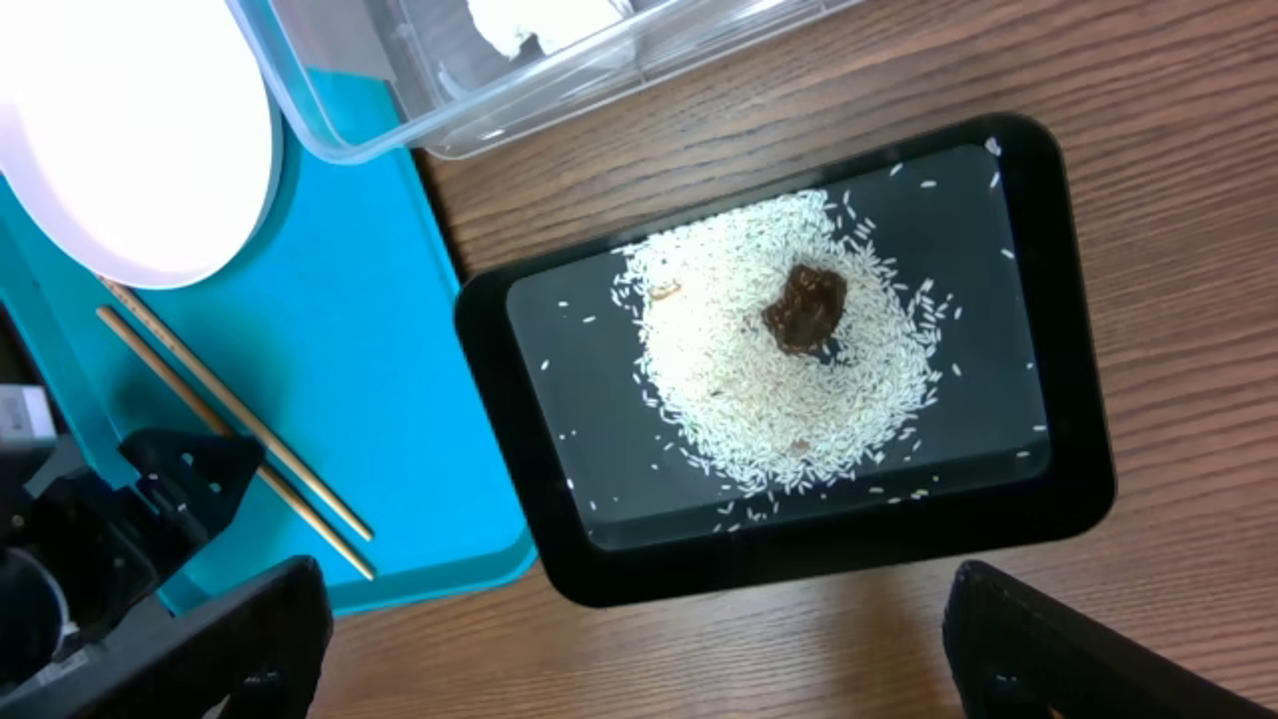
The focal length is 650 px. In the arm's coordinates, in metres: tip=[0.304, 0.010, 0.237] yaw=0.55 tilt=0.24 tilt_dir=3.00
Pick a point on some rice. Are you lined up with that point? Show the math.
Rice: pixel (751, 398)
Spot straight below the gripper: (726, 297)
Error right in the image ≈ 0.015 m
Error up in the image ≈ -0.052 m
Image right, in the arm's axes = (cos(yaw), sin(yaw)) = (cos(0.55), sin(0.55)) = (0.853, 0.523)
Image up, in the arm's axes = (-sin(yaw), cos(yaw)) = (-0.523, 0.853)
Move = error right * image right + error up * image up = 0.015 * (0.853, 0.523) + (-0.052) * (-0.523, 0.853) = (0.040, -0.037) m
Goal = tip + move = (0.304, 0.010) + (0.040, -0.037) = (0.344, -0.027) m
Distance to move = sqrt(0.040^2 + (-0.037)^2) = 0.054 m
Lined up (within 0.02 m)? 0.054 >= 0.02, so no
